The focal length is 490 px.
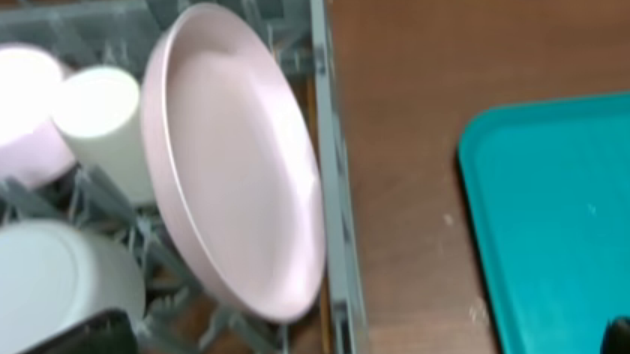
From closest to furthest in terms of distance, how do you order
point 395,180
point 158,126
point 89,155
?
point 158,126
point 89,155
point 395,180

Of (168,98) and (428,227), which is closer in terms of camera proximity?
(168,98)

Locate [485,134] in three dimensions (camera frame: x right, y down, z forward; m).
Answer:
(0.148, -0.037, 0.407)

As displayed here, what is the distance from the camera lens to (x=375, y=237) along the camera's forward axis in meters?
0.383

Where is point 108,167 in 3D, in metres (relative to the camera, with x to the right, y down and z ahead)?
(-0.137, -0.007, 0.345)

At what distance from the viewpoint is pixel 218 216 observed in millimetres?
270

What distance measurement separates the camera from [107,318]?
0.304 ft

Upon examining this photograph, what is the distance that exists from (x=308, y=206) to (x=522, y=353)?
0.581 ft

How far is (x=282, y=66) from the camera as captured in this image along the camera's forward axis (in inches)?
18.14

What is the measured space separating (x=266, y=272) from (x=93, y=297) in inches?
3.81

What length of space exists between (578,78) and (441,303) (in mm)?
256

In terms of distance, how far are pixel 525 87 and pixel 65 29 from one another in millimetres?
441

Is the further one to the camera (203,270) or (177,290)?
(177,290)

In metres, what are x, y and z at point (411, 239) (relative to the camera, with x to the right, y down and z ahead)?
(0.076, 0.049, 0.377)

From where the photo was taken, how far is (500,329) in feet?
1.052

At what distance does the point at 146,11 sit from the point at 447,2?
0.303 metres

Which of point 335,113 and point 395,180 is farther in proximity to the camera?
point 395,180

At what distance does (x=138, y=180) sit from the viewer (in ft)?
1.190

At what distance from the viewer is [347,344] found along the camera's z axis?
9.96 inches

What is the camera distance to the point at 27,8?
1.554 feet

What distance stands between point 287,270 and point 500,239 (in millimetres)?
171

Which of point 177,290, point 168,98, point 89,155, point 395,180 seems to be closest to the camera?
point 168,98

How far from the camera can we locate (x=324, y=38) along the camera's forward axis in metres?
0.356
